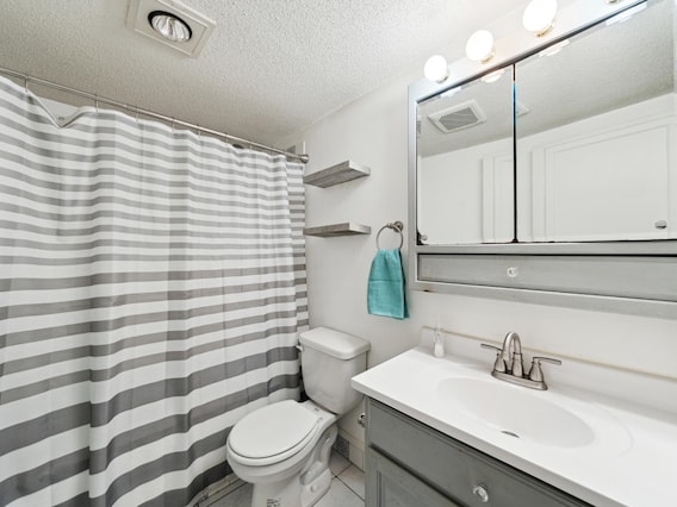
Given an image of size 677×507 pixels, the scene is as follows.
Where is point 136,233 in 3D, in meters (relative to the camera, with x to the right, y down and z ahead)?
(-0.92, -0.09, 1.22)

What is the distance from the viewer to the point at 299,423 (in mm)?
1289

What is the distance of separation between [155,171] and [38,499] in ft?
4.44

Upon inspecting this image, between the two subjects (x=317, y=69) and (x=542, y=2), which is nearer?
(x=542, y=2)

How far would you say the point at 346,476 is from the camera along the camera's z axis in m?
1.47

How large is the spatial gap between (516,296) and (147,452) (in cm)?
167

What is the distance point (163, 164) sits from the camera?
4.32 feet

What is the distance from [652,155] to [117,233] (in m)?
1.87

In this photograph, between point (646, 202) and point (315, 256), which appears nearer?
point (646, 202)

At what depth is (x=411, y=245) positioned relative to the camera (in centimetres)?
117

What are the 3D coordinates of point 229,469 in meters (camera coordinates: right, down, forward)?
(-0.59, 1.17, 1.44)

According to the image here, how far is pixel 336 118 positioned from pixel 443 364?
4.95 feet

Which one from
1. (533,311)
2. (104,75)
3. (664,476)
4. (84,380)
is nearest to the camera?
(664,476)

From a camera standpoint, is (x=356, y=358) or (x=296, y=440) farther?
(x=356, y=358)

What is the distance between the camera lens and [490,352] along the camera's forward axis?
1036 mm

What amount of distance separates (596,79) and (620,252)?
55 centimetres

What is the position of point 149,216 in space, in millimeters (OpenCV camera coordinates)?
(-901, -180, 1269)

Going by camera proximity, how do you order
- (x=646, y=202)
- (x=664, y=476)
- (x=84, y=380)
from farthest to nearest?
(x=84, y=380), (x=646, y=202), (x=664, y=476)

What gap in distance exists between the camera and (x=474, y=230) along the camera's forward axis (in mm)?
1025

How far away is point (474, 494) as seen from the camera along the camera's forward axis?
2.20ft

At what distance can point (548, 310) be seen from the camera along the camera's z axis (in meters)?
0.91

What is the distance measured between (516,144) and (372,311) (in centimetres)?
90

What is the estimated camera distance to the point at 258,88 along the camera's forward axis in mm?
1466
